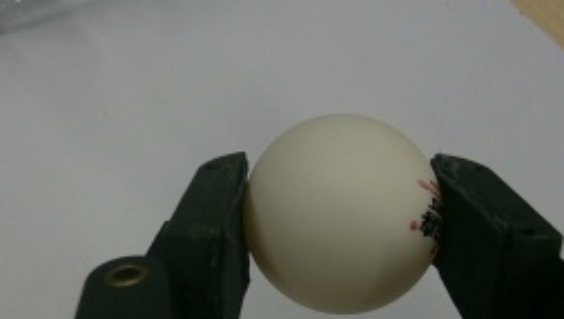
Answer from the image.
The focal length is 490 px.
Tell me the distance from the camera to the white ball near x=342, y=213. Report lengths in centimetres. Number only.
8.2
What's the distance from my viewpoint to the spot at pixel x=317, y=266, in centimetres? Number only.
8.3
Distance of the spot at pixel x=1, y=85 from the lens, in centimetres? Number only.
26.4
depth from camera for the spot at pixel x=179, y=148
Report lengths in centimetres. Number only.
26.2
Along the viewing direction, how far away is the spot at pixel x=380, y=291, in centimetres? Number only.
8.5
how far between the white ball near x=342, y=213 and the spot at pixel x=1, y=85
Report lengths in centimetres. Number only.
24.7
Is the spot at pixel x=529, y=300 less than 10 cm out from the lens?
yes
